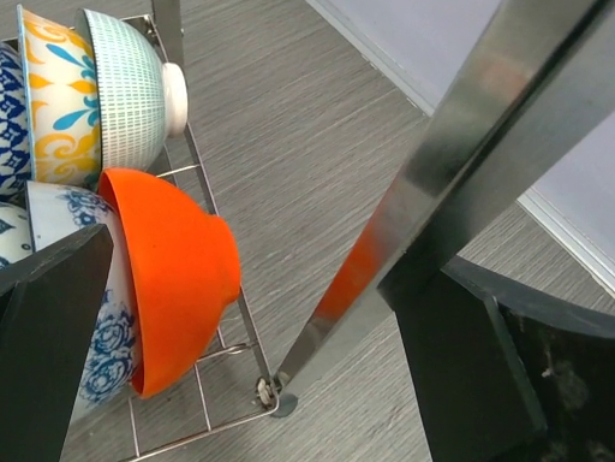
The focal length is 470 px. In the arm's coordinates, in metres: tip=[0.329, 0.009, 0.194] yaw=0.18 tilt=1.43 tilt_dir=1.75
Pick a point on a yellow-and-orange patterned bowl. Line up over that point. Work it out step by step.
Yellow-and-orange patterned bowl: pixel (58, 59)
Going straight down, the gripper lands at: (239, 357)
Offset right in the image ≈ -0.098 m
Offset up in the image ≈ 0.120 m
Image right, in the arm's axes = (cos(yaw), sin(yaw)) = (cos(0.18), sin(0.18)) = (0.984, 0.179)
Image up, in the arm's axes = (-sin(yaw), cos(yaw)) = (-0.179, 0.984)
Move = offset right · image right + offset up · image up = -0.098 · (0.984, 0.179) + 0.120 · (-0.179, 0.984) = (-0.118, 0.101) m
Target = tip + move = (0.329, 0.009) + (-0.118, 0.101) = (0.211, 0.110) m
Length of the move = √((-0.118)² + 0.101²) = 0.155 m
Lined up to begin with (within 0.02 m)? 0.155 ≥ 0.02, so no
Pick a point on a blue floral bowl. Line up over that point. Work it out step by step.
Blue floral bowl: pixel (60, 209)
Going straight down, the gripper lands at: (239, 357)
Offset right in the image ≈ -0.077 m
Offset up in the image ≈ 0.030 m
Image right, in the arm's axes = (cos(yaw), sin(yaw)) = (cos(0.18), sin(0.18)) = (0.984, 0.179)
Image up, in the arm's axes = (-sin(yaw), cos(yaw)) = (-0.179, 0.984)
Move = offset right · image right + offset up · image up = -0.077 · (0.984, 0.179) + 0.030 · (-0.179, 0.984) = (-0.081, 0.016) m
Target = tip + move = (0.329, 0.009) + (-0.081, 0.016) = (0.248, 0.025) m
Length of the move = √((-0.081)² + 0.016²) = 0.083 m
Lined up to begin with (within 0.02 m)? 0.083 ≥ 0.02, so no
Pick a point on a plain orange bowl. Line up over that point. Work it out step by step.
Plain orange bowl: pixel (183, 252)
Going straight down, the gripper lands at: (239, 357)
Offset right in the image ≈ -0.026 m
Offset up in the image ≈ 0.019 m
Image right, in the arm's axes = (cos(yaw), sin(yaw)) = (cos(0.18), sin(0.18)) = (0.984, 0.179)
Image up, in the arm's axes = (-sin(yaw), cos(yaw)) = (-0.179, 0.984)
Move = offset right · image right + offset up · image up = -0.026 · (0.984, 0.179) + 0.019 · (-0.179, 0.984) = (-0.029, 0.014) m
Target = tip + move = (0.329, 0.009) + (-0.029, 0.014) = (0.300, 0.023) m
Length of the move = √((-0.029)² + 0.014²) = 0.032 m
Lined up to begin with (within 0.02 m)? 0.032 ≥ 0.02, so no
